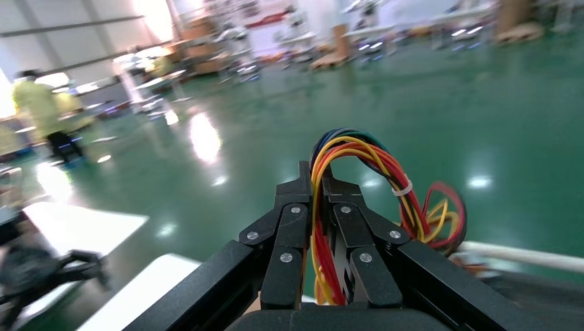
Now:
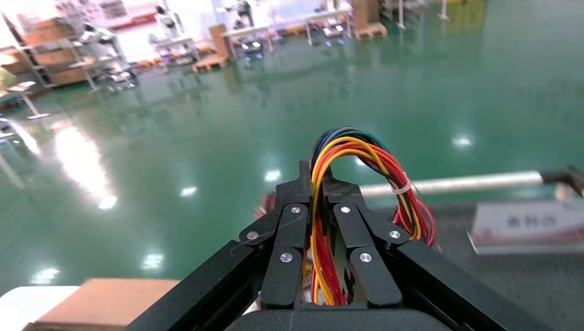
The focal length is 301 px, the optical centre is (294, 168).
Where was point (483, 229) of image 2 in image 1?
out of view
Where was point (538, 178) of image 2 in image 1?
out of view
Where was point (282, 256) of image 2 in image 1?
on the gripper
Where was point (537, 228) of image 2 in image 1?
out of view
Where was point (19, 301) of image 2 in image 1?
[162, 264]
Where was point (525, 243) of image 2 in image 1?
out of view
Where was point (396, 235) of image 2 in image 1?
on the gripper
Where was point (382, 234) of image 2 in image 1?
on the gripper
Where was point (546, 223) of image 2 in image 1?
out of view
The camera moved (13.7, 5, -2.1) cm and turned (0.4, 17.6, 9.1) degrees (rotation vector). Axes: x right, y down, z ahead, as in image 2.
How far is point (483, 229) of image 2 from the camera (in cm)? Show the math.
In image 1: out of view, so can't triangulate
Depth by eye ~ 58.6 cm
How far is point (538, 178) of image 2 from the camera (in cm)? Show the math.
In image 1: out of view, so can't triangulate
Depth by eye ~ 61.5 cm
